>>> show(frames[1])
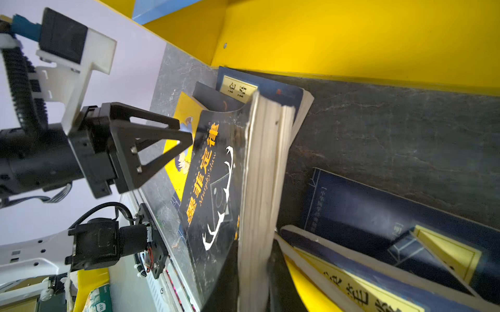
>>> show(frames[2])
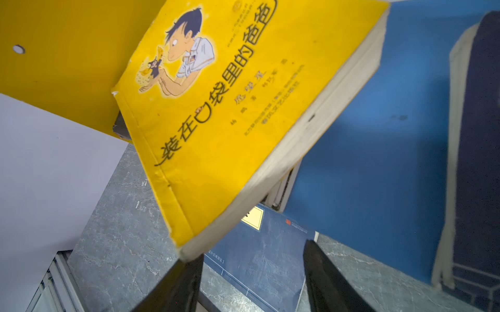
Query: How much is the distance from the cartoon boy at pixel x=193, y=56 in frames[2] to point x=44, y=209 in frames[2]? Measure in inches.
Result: About 23.2 in.
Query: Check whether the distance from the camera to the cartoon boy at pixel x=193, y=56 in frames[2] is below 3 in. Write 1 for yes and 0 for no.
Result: 0
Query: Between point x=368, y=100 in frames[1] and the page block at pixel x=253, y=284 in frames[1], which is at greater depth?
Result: Point x=368, y=100 in frames[1].
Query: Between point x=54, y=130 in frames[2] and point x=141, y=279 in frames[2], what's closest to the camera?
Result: Point x=141, y=279 in frames[2].
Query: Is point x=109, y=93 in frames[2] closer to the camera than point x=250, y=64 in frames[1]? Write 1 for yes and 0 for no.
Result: 1
